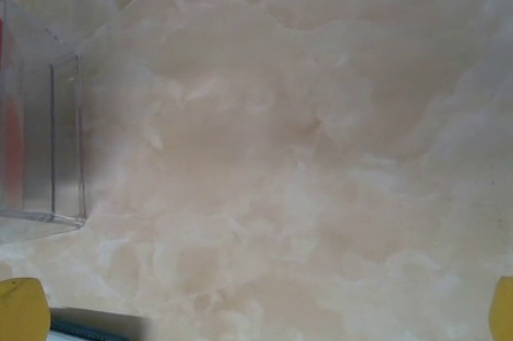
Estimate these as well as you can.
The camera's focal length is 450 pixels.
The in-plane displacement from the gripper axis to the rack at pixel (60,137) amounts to 10.9 cm left and 3.4 cm down.
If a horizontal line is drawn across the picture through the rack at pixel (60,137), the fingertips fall below it.
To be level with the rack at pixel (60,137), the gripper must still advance 14.4 cm.
